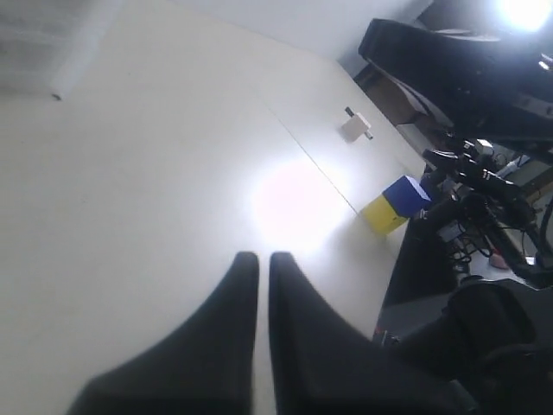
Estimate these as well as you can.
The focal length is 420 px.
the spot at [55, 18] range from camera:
37.9cm
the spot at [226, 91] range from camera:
83.5cm
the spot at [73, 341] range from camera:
30.8cm
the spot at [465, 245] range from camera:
122.2cm
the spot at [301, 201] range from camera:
73.6cm
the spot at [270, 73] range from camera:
114.3cm
